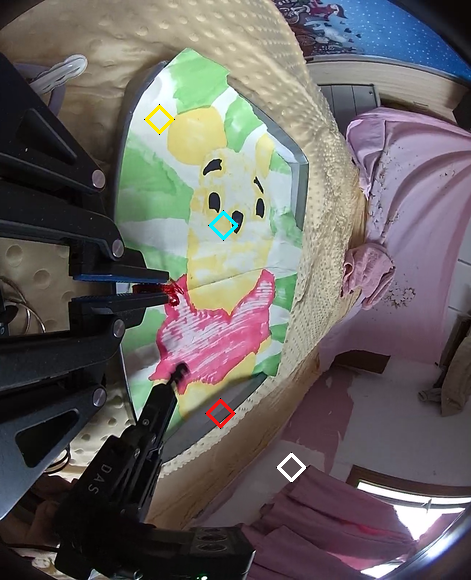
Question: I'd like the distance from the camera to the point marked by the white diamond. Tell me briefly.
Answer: Roughly 786 mm from the viewpoint.

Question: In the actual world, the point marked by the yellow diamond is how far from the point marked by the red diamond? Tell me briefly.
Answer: Somewhere around 331 mm.

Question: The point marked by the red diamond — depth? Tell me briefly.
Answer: 275 mm.

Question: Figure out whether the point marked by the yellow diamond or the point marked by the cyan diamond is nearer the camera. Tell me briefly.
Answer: The point marked by the yellow diamond is closer.

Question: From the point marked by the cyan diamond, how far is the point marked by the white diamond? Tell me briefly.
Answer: roughly 1165 mm

